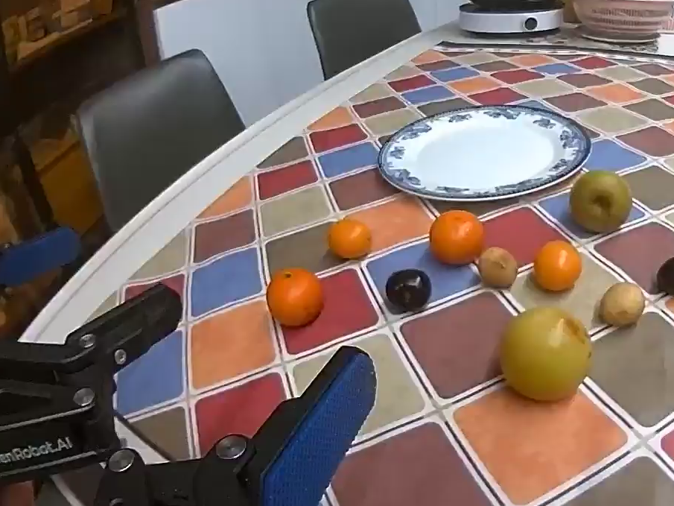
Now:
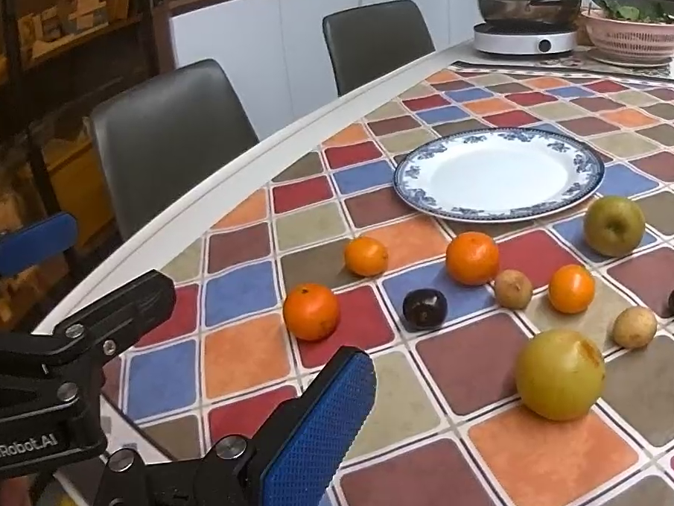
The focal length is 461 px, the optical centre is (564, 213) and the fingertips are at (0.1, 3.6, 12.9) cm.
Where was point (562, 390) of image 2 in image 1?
[548, 370]
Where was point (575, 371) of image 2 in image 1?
[560, 350]
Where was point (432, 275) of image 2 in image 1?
[416, 256]
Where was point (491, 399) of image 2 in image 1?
[476, 381]
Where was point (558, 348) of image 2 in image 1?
[543, 326]
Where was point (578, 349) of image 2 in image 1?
[562, 327]
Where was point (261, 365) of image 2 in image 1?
[246, 353]
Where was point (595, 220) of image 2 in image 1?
[581, 196]
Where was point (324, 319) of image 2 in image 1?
[308, 303]
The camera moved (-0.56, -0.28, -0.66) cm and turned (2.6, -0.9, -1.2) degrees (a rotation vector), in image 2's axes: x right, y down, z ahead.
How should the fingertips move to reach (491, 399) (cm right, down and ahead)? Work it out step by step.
Same point in image 1: (476, 381)
Lens distortion: large, but it mostly cancels out here
With the camera's turn undone = (476, 381) rotated by (-2.6, 0.9, 1.2) degrees = (478, 403)
Parallax in x = 478 - 491 = -13 px
Pixels from centre = 478 - 564 = -86 px
Depth = (focal length × move right - pixels from centre × move ahead) / parallax = (461 × (-0.56) - (-86) × (-0.66)) / (-13) = (-258.16 - 56.76) / (-13) = -314.92 / (-13) = 24.2 cm
Right of the camera ≈ -4.1 cm
Down from the camera ≈ 10.5 cm
From the fingertips = (right, down, depth) - fingertips = (-4.1, 10.5, 24.2) - (0.1, 3.6, 12.9) = (-4.2, 6.9, 11.3) cm
Would the fingertips close on that exact spot? no
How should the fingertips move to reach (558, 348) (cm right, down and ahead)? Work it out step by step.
Same point in image 1: (543, 326)
Lens distortion: too large to triangulate
Depth ≈ 22.6 cm
Right of the camera ≈ -0.3 cm
Down from the camera ≈ 6.8 cm
From the fingertips = (right, down, depth) - fingertips = (-0.3, 6.8, 22.6) - (0.1, 3.6, 12.9) = (-0.4, 3.2, 9.7) cm
Would the fingertips close on that exact spot? no
